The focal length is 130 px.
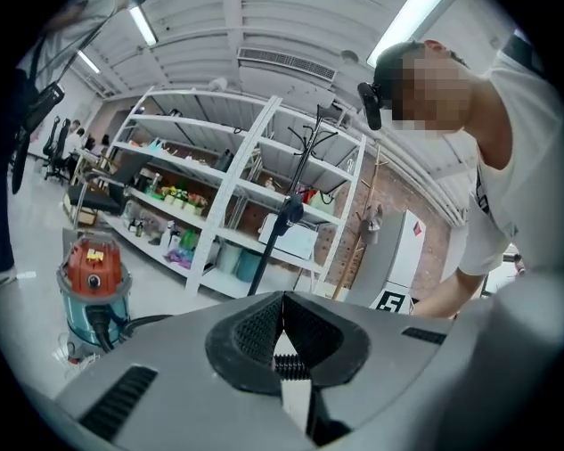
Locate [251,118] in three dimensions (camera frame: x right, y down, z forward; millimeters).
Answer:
(-360, -1281, 1337)

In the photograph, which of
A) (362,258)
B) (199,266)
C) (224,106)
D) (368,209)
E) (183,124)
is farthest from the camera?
(362,258)

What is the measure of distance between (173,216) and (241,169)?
1.325 metres

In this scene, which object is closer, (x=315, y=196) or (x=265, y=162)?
(x=315, y=196)

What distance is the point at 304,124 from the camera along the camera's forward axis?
1.190 meters

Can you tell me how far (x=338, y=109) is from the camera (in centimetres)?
144.5

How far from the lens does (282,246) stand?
3.644 feet

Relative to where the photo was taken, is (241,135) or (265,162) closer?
(241,135)

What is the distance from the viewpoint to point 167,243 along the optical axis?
1.083 meters

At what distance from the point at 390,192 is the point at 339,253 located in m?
1.471

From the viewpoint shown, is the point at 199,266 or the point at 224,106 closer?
the point at 199,266

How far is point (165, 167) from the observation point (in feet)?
4.695

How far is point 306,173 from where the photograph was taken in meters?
1.412

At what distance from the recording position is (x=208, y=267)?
1.344 meters

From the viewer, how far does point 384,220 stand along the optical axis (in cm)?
157.7

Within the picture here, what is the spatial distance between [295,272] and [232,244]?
909 millimetres

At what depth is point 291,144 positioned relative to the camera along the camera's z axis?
164.2 cm

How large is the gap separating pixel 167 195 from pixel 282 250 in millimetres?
1353

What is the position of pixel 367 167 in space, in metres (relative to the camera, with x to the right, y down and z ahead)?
(1.410, -0.965, 1.907)

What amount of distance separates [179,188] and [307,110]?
2.088 m

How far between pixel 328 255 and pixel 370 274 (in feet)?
3.079

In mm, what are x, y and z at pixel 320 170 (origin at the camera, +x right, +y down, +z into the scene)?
(371, -533, 1229)

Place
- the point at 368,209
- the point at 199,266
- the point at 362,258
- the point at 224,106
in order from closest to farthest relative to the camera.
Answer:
the point at 368,209
the point at 199,266
the point at 224,106
the point at 362,258
